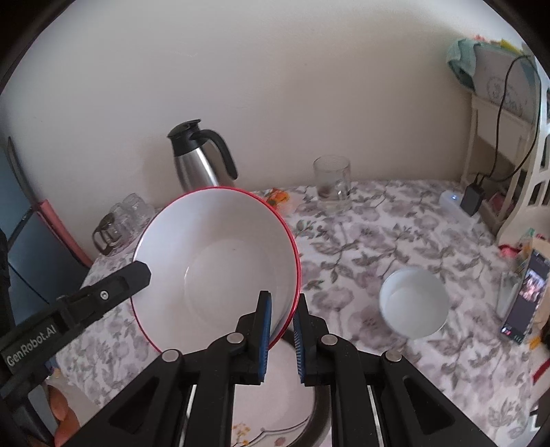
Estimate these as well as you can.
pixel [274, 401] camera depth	22 centimeters
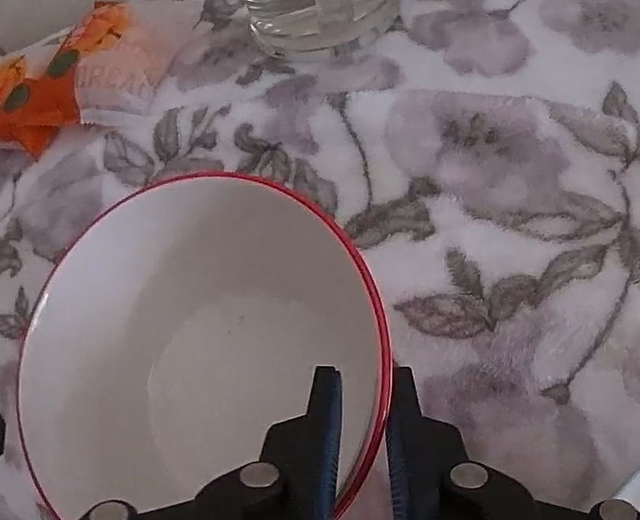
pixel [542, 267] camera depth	16 centimeters
